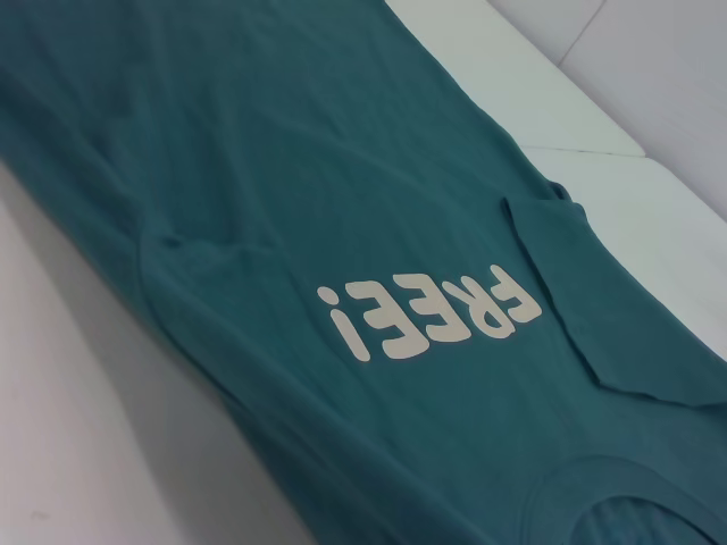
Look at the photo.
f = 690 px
Question: Depth comparison between the spot at pixel [289, 108] and the spot at pixel [52, 269]: which is farther?
Answer: the spot at pixel [289, 108]

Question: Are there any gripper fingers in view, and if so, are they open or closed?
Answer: No gripper fingers are visible.

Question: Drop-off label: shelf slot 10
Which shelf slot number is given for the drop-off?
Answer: The drop-off is shelf slot 10.

Question: Check whether the distance from the camera to the shirt at [285, 170] exceeds 30 in. Answer yes or no.
Answer: no

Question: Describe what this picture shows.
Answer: A teal short-sleeved shirt with pale lettering on it lies spread out on a white surface.

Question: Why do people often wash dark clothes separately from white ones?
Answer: They do it so that dye from the dark clothes doesn't stain the white ones.

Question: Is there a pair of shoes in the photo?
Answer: No, there are no shoes in the photo.

Question: Is it the spot at pixel [687, 474] or the spot at pixel [359, 144] that's farther from the camera?
Answer: the spot at pixel [359, 144]

